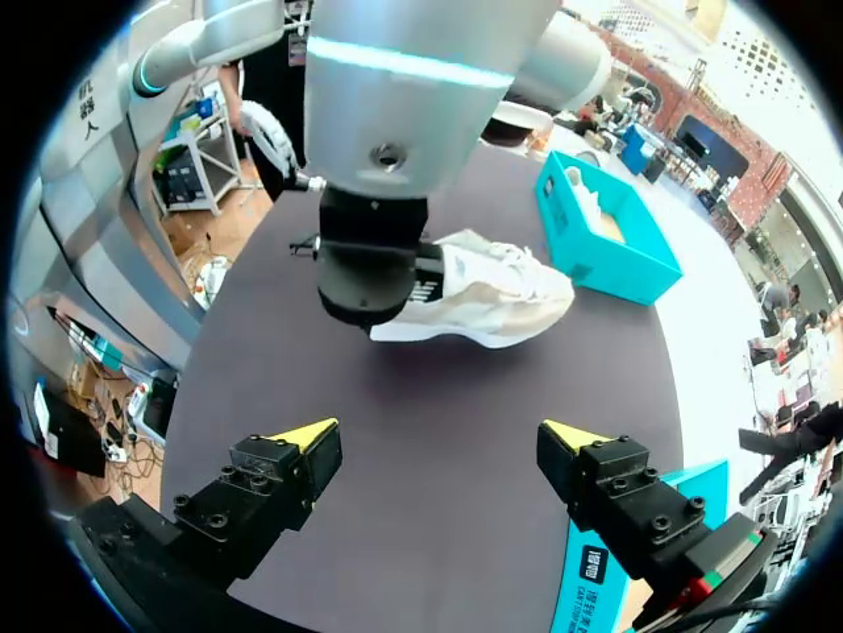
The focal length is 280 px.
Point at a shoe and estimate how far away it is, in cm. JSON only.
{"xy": [502, 297], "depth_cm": 29.6}
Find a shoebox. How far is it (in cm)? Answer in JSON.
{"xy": [636, 267], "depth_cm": 46.0}
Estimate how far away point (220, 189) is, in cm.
142.0
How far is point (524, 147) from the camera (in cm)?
171.0
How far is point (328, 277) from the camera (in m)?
0.163
